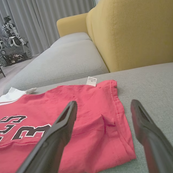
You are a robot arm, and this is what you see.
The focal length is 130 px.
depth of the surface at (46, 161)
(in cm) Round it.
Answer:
6 cm
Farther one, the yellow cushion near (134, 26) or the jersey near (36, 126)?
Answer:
The yellow cushion
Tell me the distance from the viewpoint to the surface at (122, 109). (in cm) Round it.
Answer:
26 cm
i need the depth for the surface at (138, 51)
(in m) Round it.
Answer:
0.57 m
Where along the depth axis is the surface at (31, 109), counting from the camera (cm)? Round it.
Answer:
33 cm
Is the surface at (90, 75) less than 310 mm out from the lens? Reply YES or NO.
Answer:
NO
